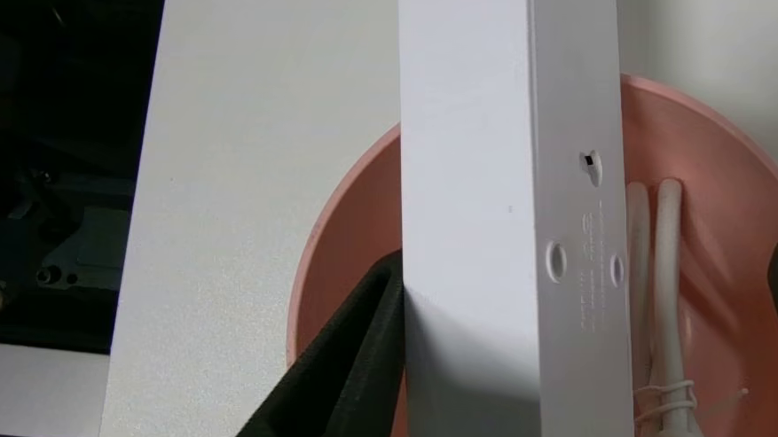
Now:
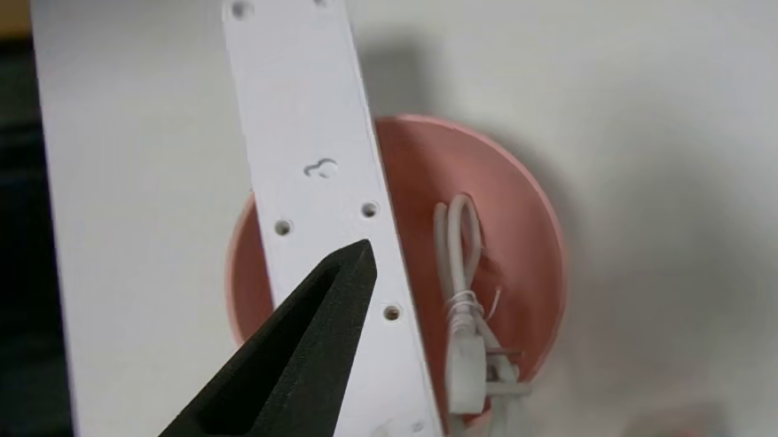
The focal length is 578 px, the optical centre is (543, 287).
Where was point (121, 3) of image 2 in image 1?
out of view
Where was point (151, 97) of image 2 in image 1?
out of view
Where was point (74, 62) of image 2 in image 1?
out of view
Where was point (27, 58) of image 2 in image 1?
out of view
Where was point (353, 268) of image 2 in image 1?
on the gripper
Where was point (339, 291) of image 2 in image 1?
on the gripper
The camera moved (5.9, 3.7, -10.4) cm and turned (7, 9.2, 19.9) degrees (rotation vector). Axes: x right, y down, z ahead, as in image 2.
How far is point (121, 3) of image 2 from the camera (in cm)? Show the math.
In image 1: out of view, so can't triangulate
Depth by eye ≈ 34.3 cm
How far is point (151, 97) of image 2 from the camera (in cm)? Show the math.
In image 1: out of view, so can't triangulate
Depth by eye ≈ 33.3 cm
